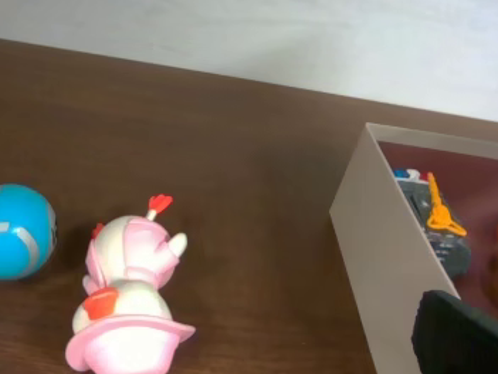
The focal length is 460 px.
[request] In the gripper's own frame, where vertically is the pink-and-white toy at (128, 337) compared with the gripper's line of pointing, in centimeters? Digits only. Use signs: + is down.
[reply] 10.9
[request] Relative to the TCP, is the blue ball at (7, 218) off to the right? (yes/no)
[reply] No.
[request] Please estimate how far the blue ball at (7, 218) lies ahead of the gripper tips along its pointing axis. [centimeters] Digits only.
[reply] 15.2
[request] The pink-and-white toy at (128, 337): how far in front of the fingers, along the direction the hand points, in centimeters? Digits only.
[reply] 9.4
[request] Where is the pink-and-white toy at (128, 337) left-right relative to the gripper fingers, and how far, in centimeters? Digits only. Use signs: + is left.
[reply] 3.5
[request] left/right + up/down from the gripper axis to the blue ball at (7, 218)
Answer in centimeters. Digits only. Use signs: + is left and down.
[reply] [11.1, 7.8]
